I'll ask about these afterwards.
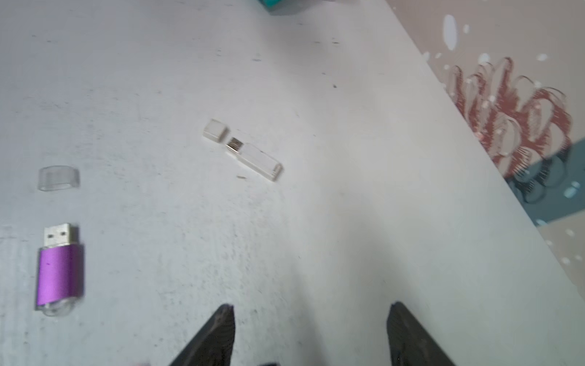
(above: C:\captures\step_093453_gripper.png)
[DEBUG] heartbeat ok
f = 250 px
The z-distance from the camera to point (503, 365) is 0.236 m.
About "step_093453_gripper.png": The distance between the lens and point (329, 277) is 0.220 m.
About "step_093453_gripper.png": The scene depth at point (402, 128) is 0.349 m.
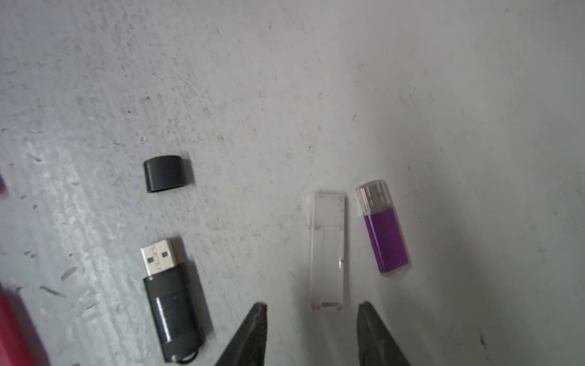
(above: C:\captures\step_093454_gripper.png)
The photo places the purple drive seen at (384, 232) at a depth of 0.133 m.
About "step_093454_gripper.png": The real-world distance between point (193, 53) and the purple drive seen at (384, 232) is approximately 0.141 m.
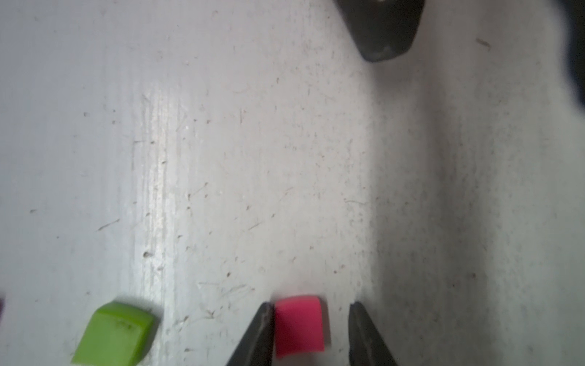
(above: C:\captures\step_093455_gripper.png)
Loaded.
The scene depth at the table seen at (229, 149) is 0.105 m.
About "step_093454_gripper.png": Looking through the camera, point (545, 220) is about 0.159 m away.
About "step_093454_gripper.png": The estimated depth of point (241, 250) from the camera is 0.130 m.
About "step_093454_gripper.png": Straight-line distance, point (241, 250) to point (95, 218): 0.068 m.
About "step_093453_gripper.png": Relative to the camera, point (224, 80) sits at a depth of 0.279 m.
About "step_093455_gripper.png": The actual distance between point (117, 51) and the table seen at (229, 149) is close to 0.059 m.
